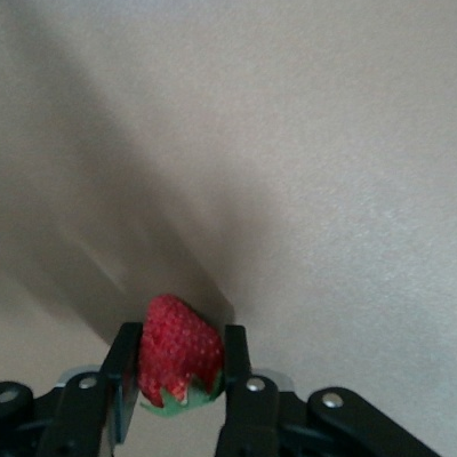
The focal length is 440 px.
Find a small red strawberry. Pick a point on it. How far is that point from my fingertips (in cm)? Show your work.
Where the fingertips would meet: at (182, 367), depth: about 16.4 cm
Small red strawberry: at (177, 346), depth: about 13.5 cm
Ahead = object depth - fingertip depth = 13.5 - 16.4 = -2.9 cm
Right of the fingertips: about 0.0 cm
Down from the fingertips: about -1.8 cm
Straight-line distance = sqrt(ahead^2 + right^2 + down^2) = sqrt((-2.9)^2 + 0.0^2 + (-1.8)^2) = 3.4 cm
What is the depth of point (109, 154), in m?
0.143
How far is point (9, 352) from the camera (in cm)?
16.2
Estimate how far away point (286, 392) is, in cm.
12.4
